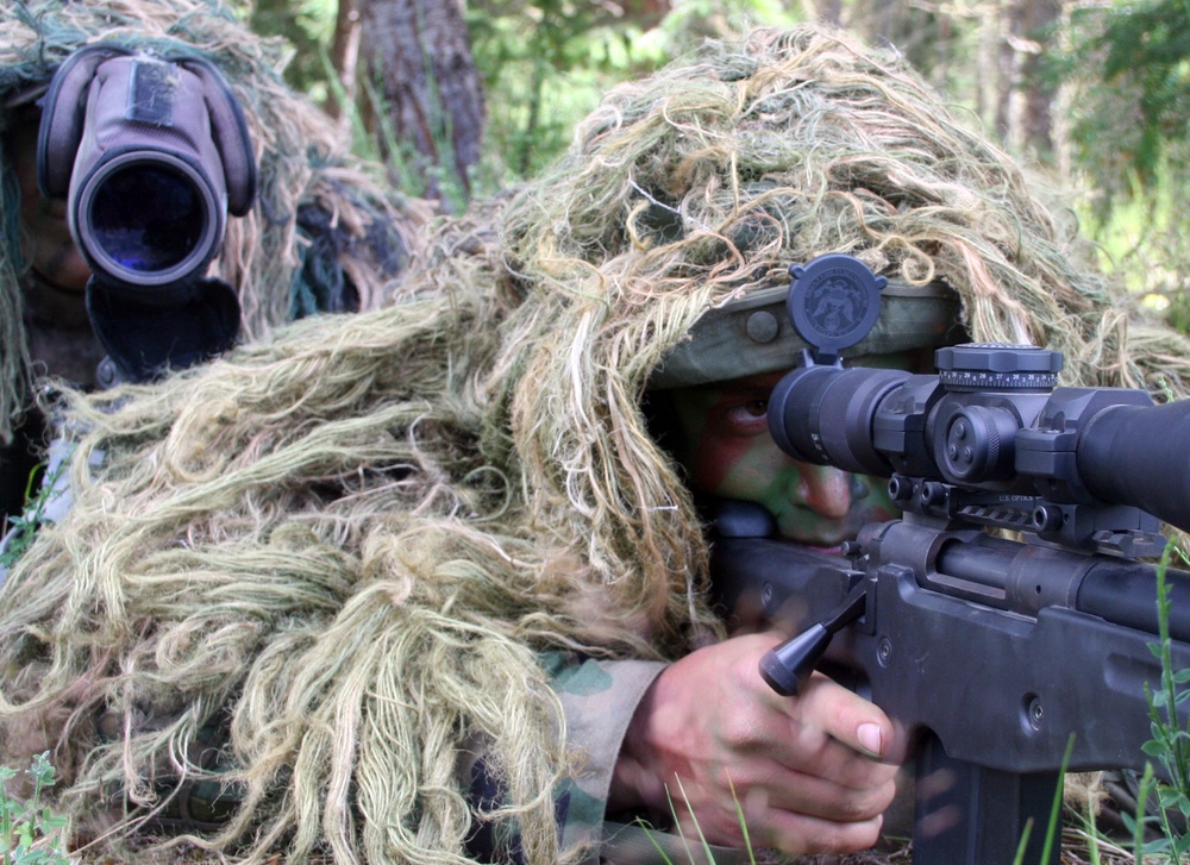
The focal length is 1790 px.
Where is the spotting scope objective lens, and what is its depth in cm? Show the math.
Position in the image: (148, 219)
Opposite edges: (76, 204), (221, 236)
Apparent span = sqrt((221 - 76)**2 + (236 - 204)**2) = 148 px
True span ~ 8.0 cm
Distance = focal length * true span / apparent span = 1790 * 8.0 / 148 = 96.8 cm
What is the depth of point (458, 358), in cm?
93.3
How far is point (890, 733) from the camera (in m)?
0.70
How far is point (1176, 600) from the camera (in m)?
0.59
